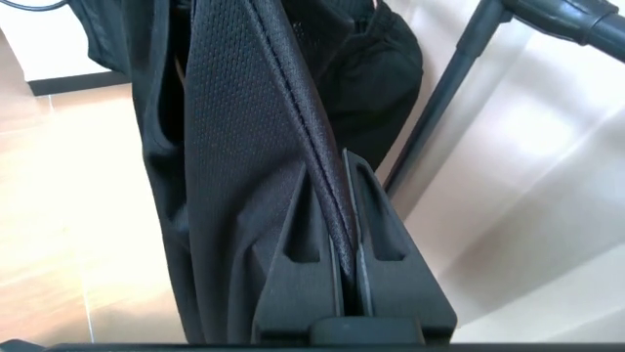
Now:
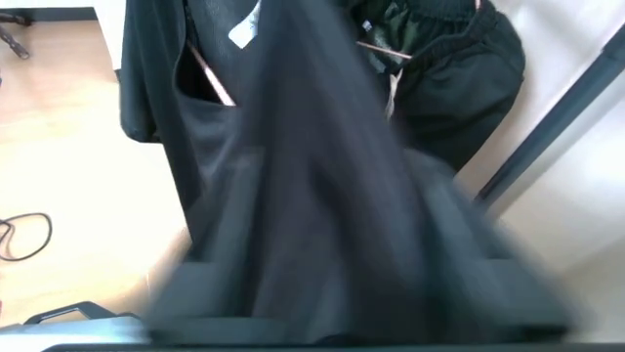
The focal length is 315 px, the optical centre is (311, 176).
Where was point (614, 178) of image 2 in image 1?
[505, 154]
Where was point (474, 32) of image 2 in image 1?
[374, 31]
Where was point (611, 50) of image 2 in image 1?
[462, 47]
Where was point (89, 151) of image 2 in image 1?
[5, 174]
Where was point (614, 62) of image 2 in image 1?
[466, 58]
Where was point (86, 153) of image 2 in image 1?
[1, 177]
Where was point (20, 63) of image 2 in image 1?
out of view
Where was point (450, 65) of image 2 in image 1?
[359, 62]
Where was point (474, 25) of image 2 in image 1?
[373, 25]
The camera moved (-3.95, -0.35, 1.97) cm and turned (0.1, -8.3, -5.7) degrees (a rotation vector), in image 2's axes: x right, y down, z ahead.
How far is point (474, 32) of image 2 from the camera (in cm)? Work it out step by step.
Same point in image 1: (374, 31)
Lens distortion: small
With the camera's turn undone = (374, 31) rotated by (-0.1, 8.3, 5.7) degrees = (438, 35)
Shift in x = 438 - 474 = -36 px
Pixels from centre = 438 - 311 = 127 px
Depth = (focal length * move right - pixels from centre * move ahead) / shift = (315 * (-3.95) - 127 * 1.97) / (-36) = (-1244.25 - 250.19) / (-36) = -1494.44 / (-36) = 41.5 cm
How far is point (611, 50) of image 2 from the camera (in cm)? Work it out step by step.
Same point in image 1: (462, 47)
Lens distortion: small
With the camera's turn undone = (462, 47) rotated by (-0.1, 8.3, 5.7) degrees = (536, 56)
Shift in x = 536 - 611 = -75 px
Pixels from centre = 536 - 311 = 225 px
Depth = (focal length * move right - pixels from centre * move ahead) / shift = (315 * (-3.95) - 225 * 1.97) / (-75) = (-1244.25 - 443.25) / (-75) = -1687.5 / (-75) = 22.5 cm
